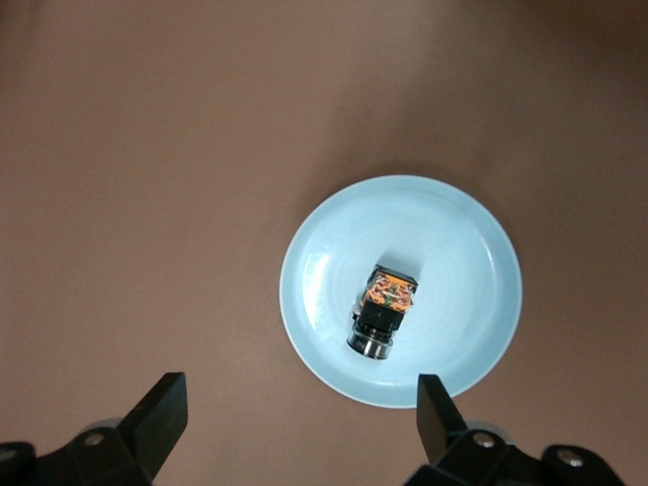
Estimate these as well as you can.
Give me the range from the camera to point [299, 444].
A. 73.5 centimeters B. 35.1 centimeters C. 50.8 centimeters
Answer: B
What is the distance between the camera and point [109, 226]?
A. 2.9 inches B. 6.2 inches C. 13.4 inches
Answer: C
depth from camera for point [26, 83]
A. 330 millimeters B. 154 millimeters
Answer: A
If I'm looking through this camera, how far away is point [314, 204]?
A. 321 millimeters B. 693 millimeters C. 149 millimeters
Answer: A
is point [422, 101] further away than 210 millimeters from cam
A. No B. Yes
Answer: B
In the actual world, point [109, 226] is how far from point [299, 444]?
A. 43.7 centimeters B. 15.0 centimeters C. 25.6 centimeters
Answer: C
